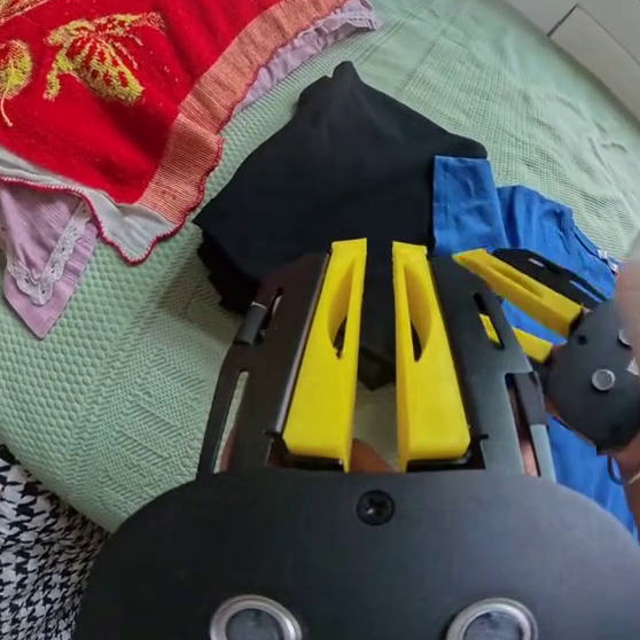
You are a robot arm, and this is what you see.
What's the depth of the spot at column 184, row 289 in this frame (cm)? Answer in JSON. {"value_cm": 29.6}
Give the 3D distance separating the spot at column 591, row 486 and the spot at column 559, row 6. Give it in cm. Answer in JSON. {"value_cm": 180.3}
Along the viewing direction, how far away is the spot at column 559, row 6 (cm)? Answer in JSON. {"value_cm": 69.7}
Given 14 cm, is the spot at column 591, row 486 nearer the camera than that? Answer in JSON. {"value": false}
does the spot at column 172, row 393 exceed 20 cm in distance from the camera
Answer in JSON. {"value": true}
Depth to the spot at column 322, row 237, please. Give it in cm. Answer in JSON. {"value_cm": 30.2}
